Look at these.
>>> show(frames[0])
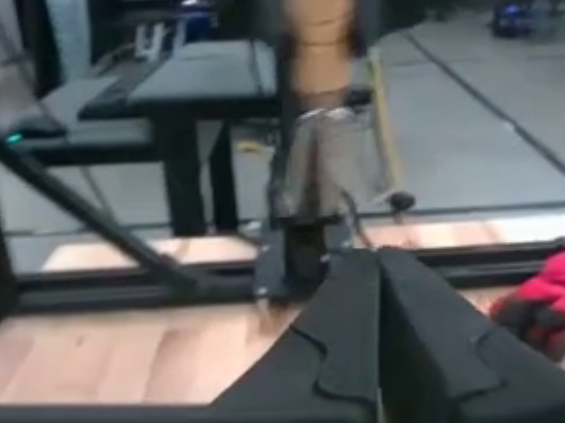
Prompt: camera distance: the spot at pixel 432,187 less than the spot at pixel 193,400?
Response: No.

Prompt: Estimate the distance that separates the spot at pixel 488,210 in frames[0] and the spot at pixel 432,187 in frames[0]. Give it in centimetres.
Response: 37.8 cm.

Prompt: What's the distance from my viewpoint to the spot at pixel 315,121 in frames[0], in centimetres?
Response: 20.0 cm.

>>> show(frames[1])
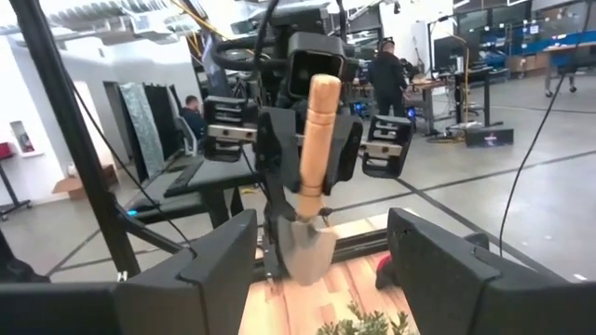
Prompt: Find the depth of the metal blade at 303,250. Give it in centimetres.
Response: 21.3 cm.

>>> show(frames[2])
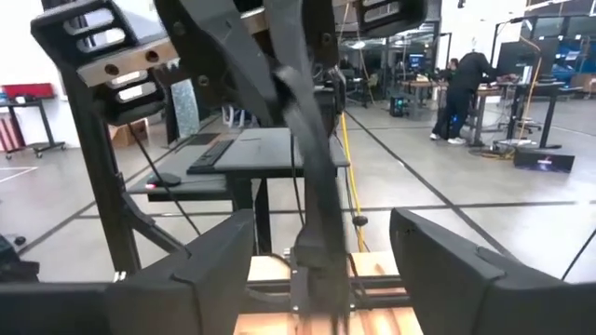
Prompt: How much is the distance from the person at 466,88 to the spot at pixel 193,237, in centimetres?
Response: 414.0 cm.

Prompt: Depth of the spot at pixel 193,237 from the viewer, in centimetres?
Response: 244.0 cm.

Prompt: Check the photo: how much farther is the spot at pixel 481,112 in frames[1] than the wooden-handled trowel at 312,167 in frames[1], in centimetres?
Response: 464.3 cm.

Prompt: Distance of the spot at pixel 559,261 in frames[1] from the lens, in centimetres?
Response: 182.9 cm.

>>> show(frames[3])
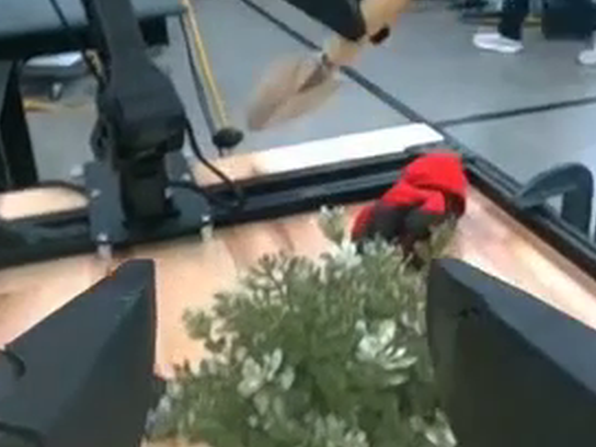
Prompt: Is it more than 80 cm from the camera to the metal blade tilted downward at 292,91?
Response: No.

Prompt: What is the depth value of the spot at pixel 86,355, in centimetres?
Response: 7.0 cm.

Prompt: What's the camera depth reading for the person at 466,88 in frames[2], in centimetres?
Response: 429.9 cm.

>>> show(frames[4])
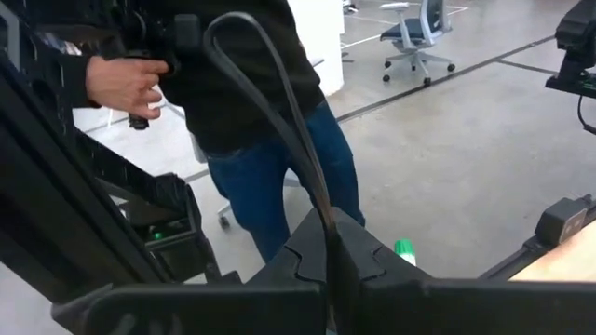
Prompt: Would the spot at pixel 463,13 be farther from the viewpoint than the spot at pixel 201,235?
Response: Yes.

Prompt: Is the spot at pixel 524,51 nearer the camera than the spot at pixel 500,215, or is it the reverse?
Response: The spot at pixel 500,215.

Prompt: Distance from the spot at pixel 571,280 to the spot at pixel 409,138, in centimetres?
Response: 187.7 cm.

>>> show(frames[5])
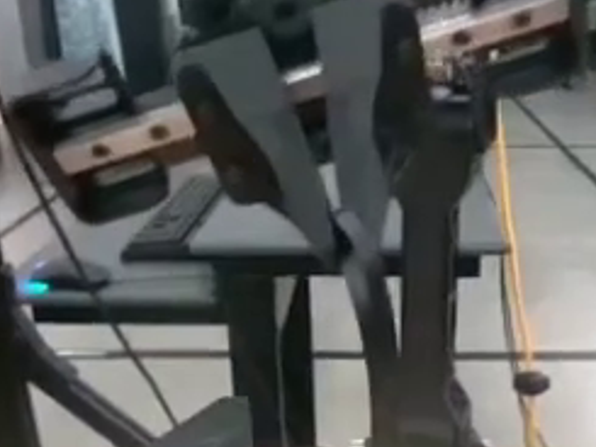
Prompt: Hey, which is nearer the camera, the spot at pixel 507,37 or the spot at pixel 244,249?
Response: The spot at pixel 507,37.

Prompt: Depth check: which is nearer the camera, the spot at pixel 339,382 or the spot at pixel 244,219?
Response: The spot at pixel 244,219.

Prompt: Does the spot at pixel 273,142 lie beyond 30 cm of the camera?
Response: No.

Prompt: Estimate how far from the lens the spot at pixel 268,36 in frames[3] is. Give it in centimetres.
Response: 463.7 cm.

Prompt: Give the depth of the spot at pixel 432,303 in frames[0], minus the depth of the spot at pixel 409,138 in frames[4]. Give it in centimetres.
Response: -205.7 cm.

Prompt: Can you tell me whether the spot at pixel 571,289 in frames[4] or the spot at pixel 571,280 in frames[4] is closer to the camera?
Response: The spot at pixel 571,289 in frames[4].

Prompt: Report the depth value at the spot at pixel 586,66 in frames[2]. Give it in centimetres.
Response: 502.6 cm.

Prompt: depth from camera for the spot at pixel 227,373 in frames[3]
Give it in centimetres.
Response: 29.8 cm.

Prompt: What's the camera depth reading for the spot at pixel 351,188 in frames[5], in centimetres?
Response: 20.8 cm.

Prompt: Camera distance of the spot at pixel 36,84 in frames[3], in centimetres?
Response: 398.6 cm.

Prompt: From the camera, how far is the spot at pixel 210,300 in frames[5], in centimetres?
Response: 117.5 cm.

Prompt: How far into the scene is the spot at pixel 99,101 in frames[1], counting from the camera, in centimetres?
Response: 521.3 cm.

